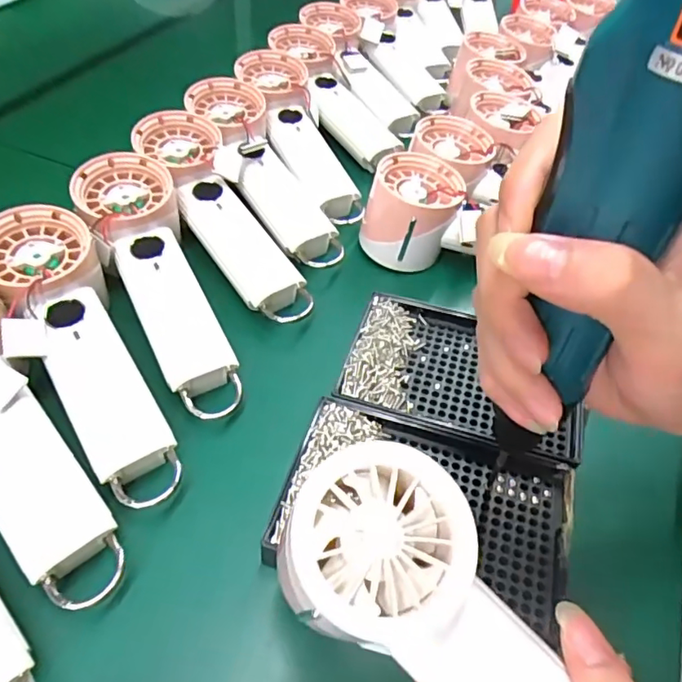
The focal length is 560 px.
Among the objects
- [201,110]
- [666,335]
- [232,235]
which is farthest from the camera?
[201,110]

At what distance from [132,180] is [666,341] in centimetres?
33.9

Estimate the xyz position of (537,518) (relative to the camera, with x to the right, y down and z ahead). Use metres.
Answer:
(0.097, 0.088, 0.276)

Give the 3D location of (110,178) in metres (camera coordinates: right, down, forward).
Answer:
(-0.155, -0.109, 0.374)

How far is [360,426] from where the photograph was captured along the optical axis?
0.299 meters

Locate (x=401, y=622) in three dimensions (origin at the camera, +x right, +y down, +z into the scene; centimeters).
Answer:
(1.9, 9.0, 17.8)

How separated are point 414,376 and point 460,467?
0.204ft

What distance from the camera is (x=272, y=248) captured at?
15.01 inches

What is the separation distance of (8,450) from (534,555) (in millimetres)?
257

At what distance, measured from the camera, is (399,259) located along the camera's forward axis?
0.396m

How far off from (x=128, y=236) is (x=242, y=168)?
0.109 metres

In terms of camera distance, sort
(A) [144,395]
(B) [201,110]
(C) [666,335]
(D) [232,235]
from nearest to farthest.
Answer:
(C) [666,335] < (A) [144,395] < (D) [232,235] < (B) [201,110]

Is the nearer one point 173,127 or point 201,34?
point 173,127

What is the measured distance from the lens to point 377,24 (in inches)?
22.72

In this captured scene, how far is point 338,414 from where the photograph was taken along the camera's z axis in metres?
0.300

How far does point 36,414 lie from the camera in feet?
0.929

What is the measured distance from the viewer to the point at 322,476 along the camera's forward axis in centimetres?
19.4

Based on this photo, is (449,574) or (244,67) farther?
(244,67)

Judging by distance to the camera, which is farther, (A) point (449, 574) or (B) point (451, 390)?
(B) point (451, 390)

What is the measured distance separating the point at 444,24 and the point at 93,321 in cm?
55.6

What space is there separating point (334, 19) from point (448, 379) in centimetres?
43.0

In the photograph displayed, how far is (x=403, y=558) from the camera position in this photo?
0.614ft

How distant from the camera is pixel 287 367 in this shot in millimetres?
343
